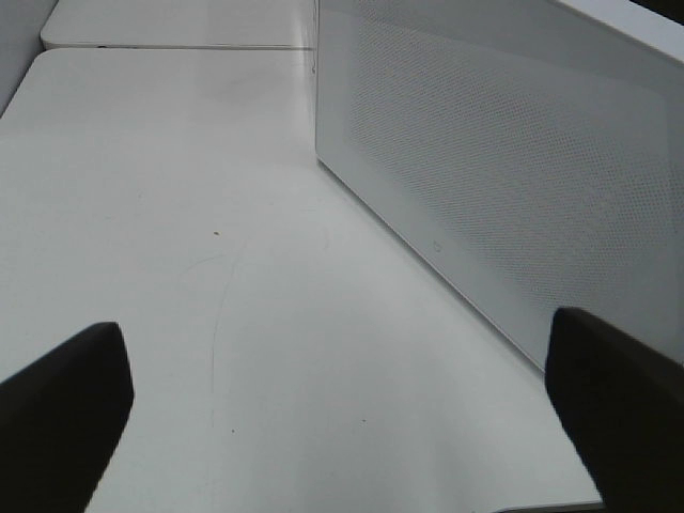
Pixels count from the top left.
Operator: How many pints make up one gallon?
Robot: Eight pints
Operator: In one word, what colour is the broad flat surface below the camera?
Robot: White
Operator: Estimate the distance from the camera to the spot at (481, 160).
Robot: 353 mm
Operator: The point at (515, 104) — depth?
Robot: 311 mm
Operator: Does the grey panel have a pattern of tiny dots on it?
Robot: Yes, it does
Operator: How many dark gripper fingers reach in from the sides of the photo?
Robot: Two fingers
